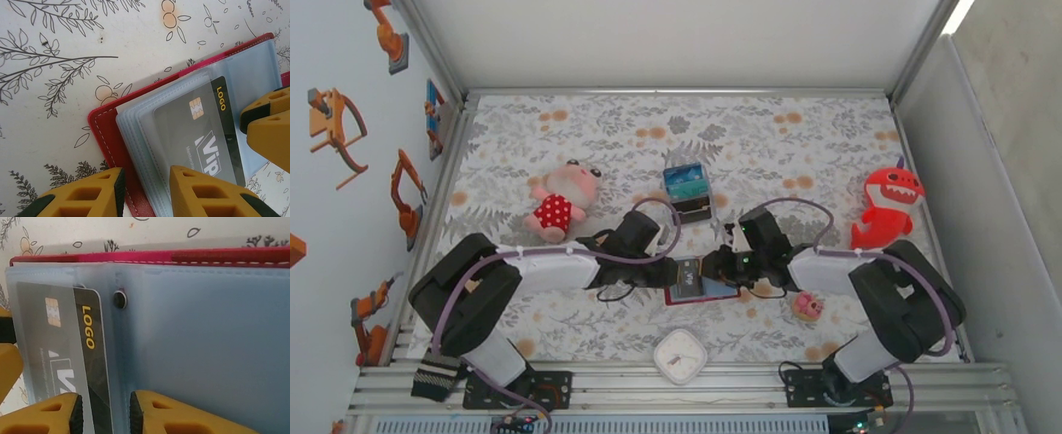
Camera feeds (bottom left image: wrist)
Input: By how much, and which way, is the card holder at <222, 256> off to the side of the gripper? Tell me briefly.
Output: Just about 2.9 cm right.
Input: Give me the range from the camera to the card holder at <222, 256>. Tell me briefly.
Output: About 7.4 cm.
Input: Determine how far the end effector tips are from the dark credit card at <62, 338>. Tell me briefly.
Output: Close to 3.4 cm.
